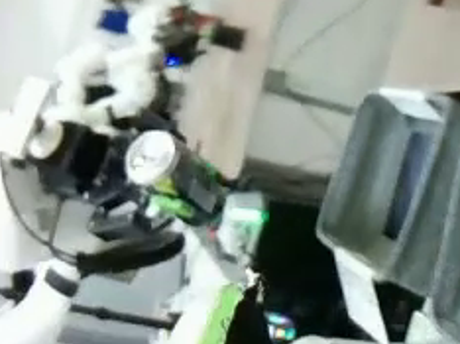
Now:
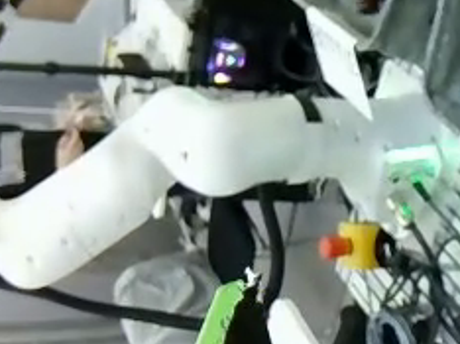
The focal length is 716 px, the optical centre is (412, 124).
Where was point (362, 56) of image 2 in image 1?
[380, 287]
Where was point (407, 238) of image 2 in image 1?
out of view
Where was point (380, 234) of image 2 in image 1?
out of view
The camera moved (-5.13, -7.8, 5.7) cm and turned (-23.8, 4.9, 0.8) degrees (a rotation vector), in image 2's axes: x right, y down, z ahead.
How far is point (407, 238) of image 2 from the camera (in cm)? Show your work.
Same point in image 1: out of view, so can't triangulate
Depth ≈ 110.6 cm
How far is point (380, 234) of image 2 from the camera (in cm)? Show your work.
Same point in image 1: out of view, so can't triangulate
Depth ≈ 116.6 cm
